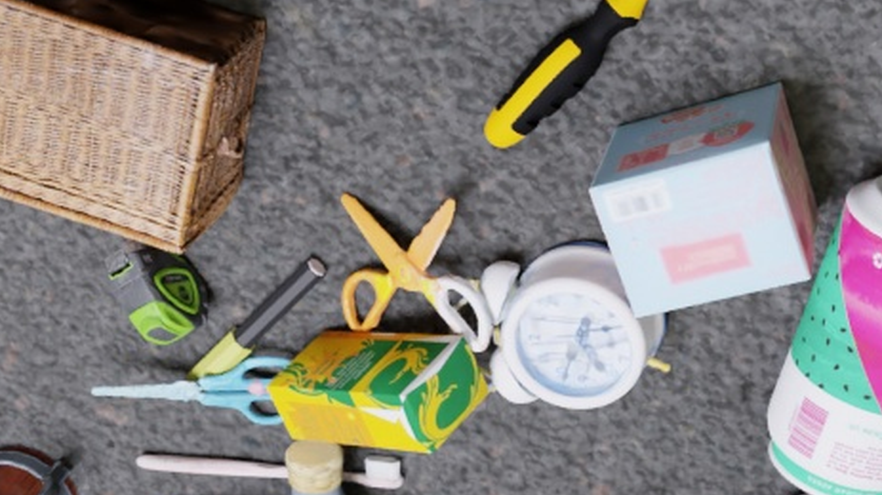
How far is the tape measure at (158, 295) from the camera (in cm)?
106.6
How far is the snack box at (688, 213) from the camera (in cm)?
91.0
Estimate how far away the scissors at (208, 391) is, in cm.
109.7
